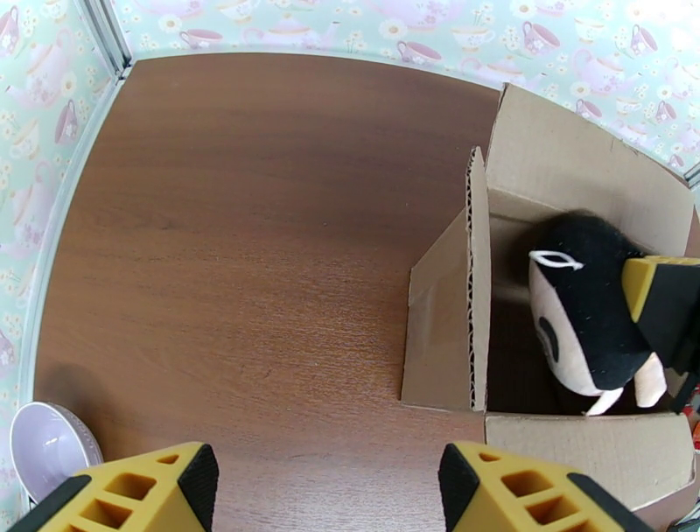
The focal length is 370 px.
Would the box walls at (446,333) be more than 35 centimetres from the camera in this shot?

No.

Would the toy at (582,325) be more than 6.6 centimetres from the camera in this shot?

Yes.

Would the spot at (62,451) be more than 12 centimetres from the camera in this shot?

Yes.

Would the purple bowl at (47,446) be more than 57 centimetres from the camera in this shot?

No.

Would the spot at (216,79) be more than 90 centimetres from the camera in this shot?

No.

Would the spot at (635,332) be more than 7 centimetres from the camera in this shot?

Yes.

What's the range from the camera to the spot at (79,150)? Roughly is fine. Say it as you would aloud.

Forty-one centimetres.

